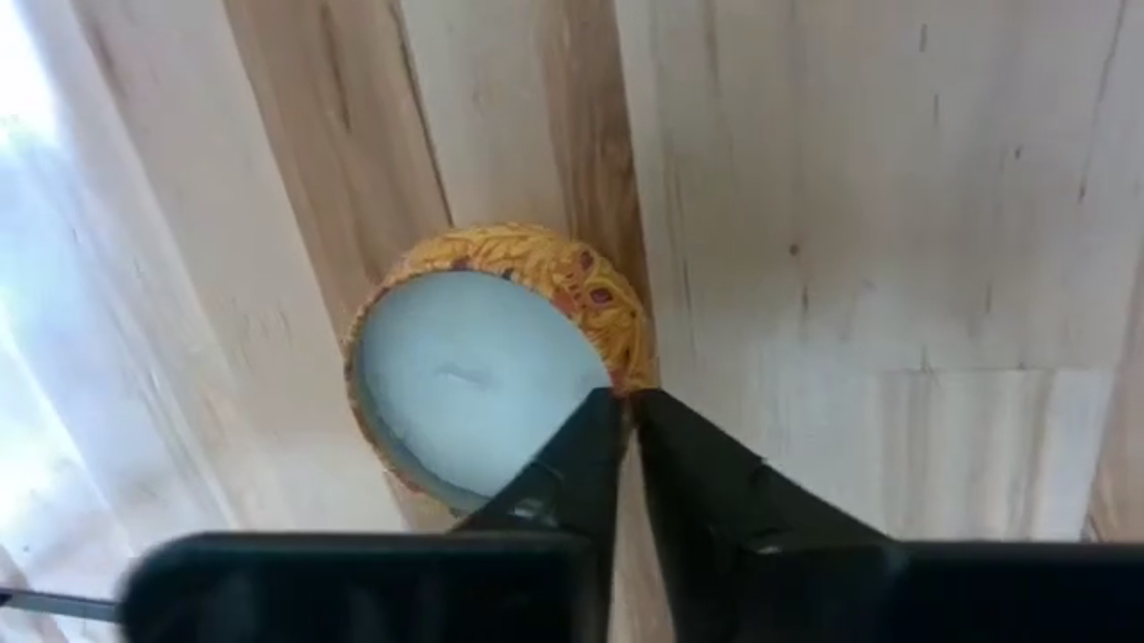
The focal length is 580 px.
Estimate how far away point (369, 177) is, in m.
0.14
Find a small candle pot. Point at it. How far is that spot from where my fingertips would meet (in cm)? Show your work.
Where the fingertips would meet: pixel (629, 427), depth ≈ 11.0 cm
Small candle pot: pixel (497, 329), depth ≈ 11.6 cm
Forward = object depth - fingertip depth = 11.6 - 11.0 = 0.6 cm
Right of the fingertips ≈ -2.6 cm
Down from the fingertips ≈ -1.8 cm
Total distance = √(forward² + right² + down²) = √(0.6² + (-2.6)² + (-1.8)²) = 3.2 cm
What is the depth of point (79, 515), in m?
0.24
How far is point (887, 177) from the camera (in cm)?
10.9
